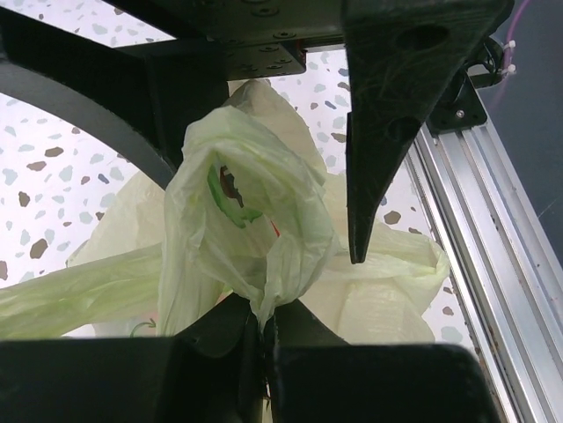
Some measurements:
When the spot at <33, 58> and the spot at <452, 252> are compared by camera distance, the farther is the spot at <452, 252>.
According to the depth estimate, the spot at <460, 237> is 14.3 inches from the camera.
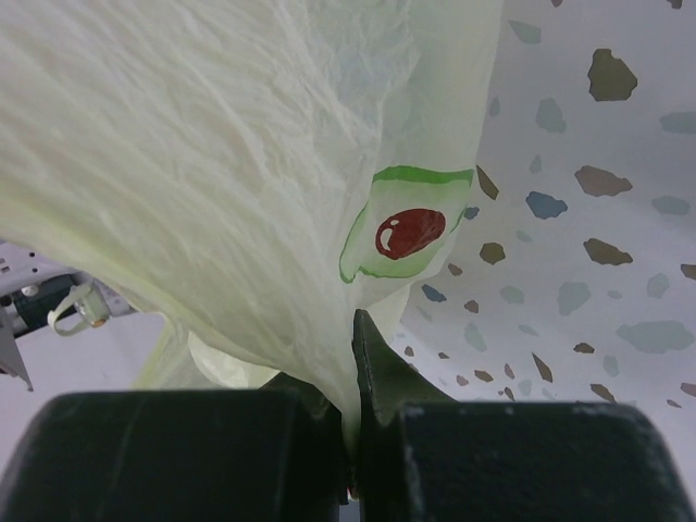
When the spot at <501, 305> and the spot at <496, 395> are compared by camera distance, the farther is the spot at <496, 395>.
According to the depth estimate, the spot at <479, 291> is 9.6 inches from the camera.
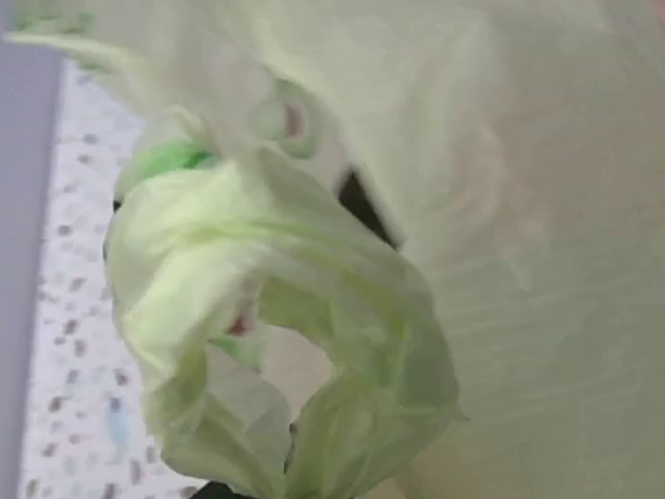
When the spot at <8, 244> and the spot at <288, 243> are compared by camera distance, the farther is the spot at <8, 244>.
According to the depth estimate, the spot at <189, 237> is 4.2 inches from the camera.
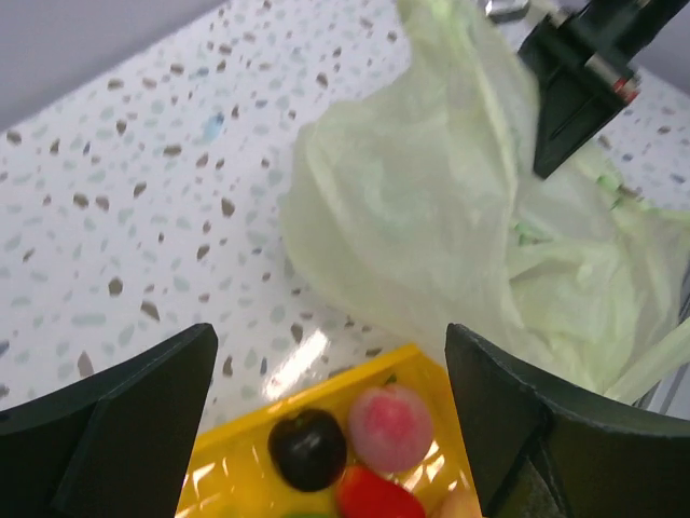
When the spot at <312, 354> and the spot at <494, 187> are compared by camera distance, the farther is the spot at <312, 354>.
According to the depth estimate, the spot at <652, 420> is 2.7 inches from the camera.
